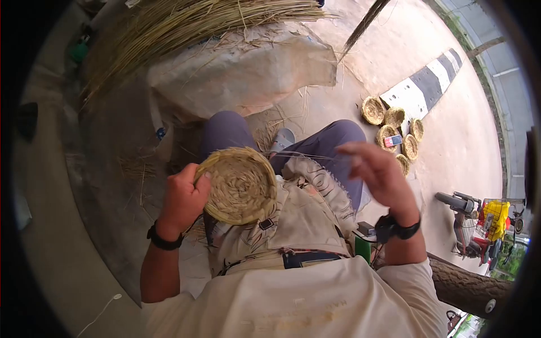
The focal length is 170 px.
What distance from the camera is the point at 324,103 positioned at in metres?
0.91

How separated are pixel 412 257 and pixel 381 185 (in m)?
0.23

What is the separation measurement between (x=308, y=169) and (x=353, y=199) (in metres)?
0.16

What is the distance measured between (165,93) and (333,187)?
1.723ft

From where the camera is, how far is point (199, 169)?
0.918 ft

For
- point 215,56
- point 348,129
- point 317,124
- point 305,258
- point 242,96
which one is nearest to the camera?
point 305,258

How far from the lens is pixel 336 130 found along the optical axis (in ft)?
1.52

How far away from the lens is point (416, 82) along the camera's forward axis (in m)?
0.95

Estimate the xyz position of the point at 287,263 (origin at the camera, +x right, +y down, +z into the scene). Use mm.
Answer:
(24, 162, 267)

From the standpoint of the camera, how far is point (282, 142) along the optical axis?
82.4 cm

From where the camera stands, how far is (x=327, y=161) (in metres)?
0.47

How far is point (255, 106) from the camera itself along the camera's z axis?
552 millimetres

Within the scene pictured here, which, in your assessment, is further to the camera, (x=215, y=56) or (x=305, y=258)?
(x=215, y=56)

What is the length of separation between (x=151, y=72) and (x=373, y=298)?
697 mm

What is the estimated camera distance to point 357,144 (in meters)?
0.24

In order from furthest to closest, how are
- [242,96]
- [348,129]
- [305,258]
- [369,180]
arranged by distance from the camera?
[242,96] → [348,129] → [305,258] → [369,180]

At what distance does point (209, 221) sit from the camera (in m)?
0.39

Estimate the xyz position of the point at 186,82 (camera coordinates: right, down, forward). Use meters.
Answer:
(-0.218, -0.216, 0.347)

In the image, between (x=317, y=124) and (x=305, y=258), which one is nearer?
(x=305, y=258)

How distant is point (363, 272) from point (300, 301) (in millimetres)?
130

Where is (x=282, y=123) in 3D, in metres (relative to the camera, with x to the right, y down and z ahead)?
(0.044, -0.245, 0.885)

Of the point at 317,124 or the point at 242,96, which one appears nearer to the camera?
the point at 242,96

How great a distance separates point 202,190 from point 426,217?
161.7 centimetres
